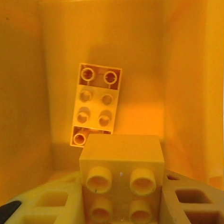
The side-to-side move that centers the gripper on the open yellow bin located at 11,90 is 2.5 in left.
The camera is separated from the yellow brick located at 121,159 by 2.7 in.
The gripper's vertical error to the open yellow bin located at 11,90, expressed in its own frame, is 1.4 in up.
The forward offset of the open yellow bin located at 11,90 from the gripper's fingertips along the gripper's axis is 1.3 in.
